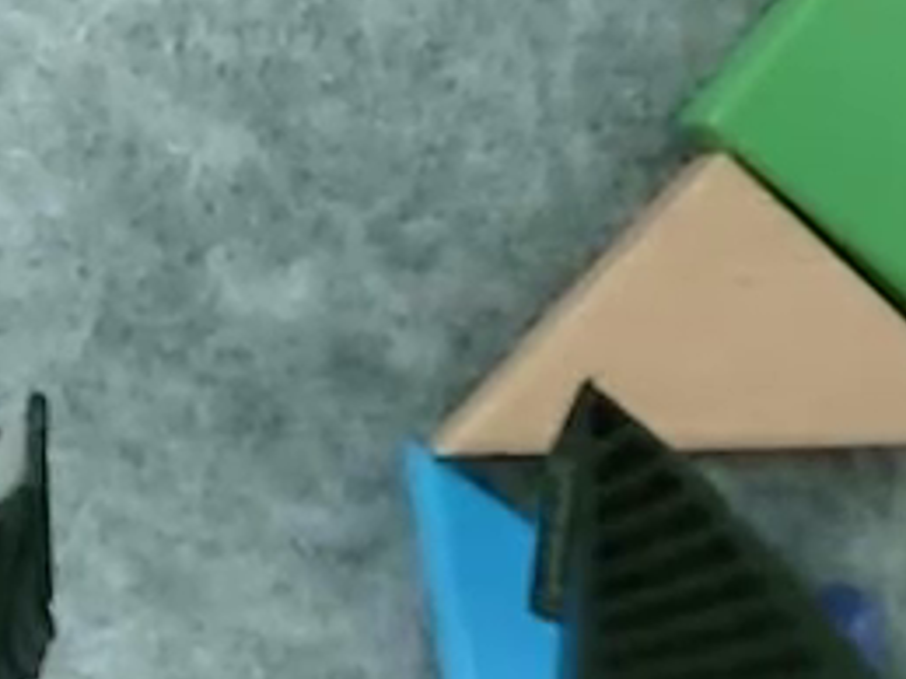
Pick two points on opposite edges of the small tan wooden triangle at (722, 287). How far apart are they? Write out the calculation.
Actual size ≈ 2.4 cm
Edge pixels: (719, 155), (726, 449)
Apparent size = √((726 − 719)² + (449 − 155)²) = 294 px
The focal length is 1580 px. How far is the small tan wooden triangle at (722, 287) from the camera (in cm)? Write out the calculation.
Depth = focal length × actual size ÷ apparent size = 1580 × 2.4 ÷ 294 = 12.9 cm
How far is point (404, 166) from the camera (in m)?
0.138
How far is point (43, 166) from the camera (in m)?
0.138
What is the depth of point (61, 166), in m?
0.138
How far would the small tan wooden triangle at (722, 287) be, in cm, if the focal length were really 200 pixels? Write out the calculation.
Depth = focal length × actual size ÷ apparent size = 200 × 2.4 ÷ 294 = 1.6 cm
